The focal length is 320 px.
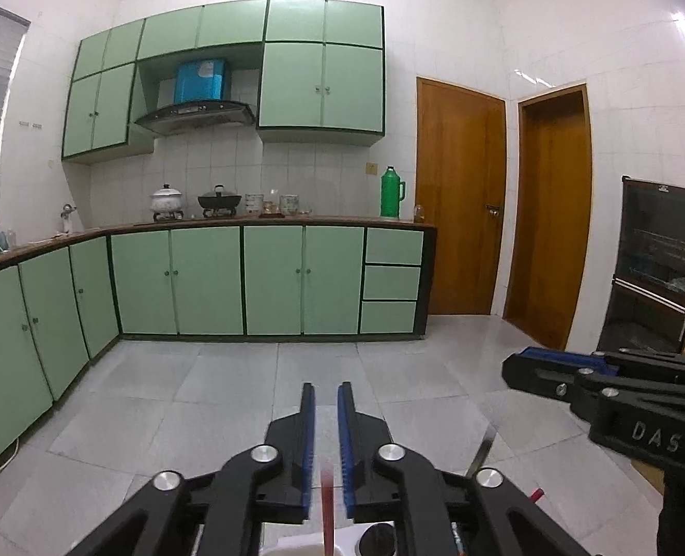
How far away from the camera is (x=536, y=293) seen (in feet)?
7.784

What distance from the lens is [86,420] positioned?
965 millimetres

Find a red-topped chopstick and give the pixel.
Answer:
(326, 527)

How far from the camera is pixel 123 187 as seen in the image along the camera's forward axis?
6.705 feet

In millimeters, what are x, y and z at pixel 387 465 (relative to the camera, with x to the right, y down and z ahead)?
(12, 45, 67)

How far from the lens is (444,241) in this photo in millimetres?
2534

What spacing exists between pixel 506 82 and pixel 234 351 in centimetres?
320.4

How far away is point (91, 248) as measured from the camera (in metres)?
1.452

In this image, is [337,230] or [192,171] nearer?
[337,230]

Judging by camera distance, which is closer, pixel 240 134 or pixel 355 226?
pixel 355 226

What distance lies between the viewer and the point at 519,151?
2305 mm

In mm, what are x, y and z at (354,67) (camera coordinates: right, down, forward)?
(97, -1346, 1694)

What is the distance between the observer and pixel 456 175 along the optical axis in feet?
7.938

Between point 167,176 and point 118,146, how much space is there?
0.521m

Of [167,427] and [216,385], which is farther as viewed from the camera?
[216,385]

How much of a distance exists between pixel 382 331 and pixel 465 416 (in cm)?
86.0

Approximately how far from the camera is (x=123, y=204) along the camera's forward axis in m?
2.072

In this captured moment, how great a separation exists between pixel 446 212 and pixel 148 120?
7.599ft
